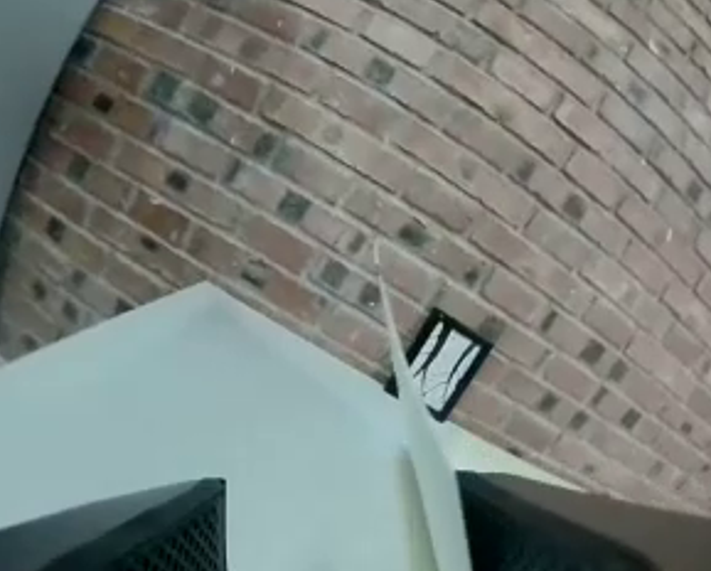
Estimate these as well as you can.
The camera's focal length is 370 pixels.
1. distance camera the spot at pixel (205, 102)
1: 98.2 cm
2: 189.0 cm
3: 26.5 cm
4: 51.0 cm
4
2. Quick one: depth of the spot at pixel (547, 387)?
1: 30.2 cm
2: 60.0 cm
2
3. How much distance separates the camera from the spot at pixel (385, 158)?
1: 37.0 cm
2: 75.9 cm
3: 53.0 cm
3
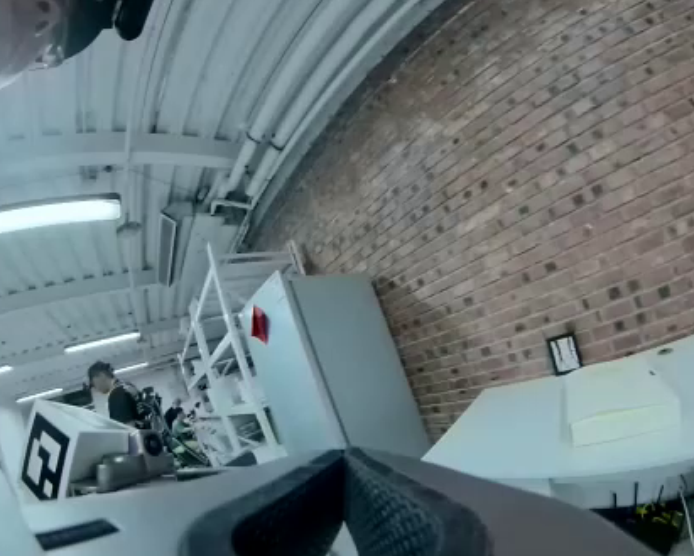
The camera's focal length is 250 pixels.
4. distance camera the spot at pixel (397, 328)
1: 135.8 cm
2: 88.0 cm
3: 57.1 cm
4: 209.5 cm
1
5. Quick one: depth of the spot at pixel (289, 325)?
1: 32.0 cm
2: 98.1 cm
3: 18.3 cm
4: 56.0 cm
2
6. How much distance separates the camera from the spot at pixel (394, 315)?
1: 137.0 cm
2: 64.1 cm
1
